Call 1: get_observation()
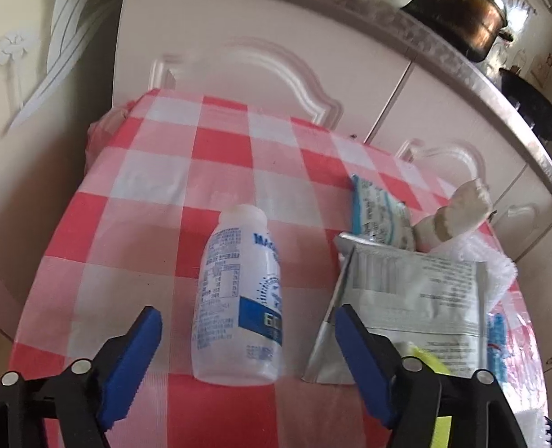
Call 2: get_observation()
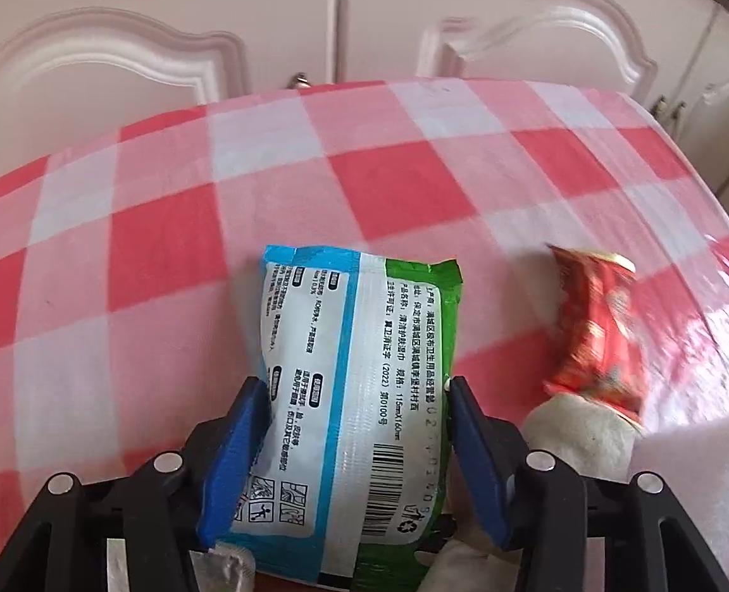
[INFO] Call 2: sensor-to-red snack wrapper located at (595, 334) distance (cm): 12.4
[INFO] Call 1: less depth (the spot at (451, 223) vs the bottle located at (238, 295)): bottle located at (238, 295)
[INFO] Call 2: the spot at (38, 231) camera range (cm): 15.1
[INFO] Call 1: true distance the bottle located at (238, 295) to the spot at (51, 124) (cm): 41.4
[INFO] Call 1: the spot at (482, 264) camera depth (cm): 18.0
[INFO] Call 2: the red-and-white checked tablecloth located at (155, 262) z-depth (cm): 14.7
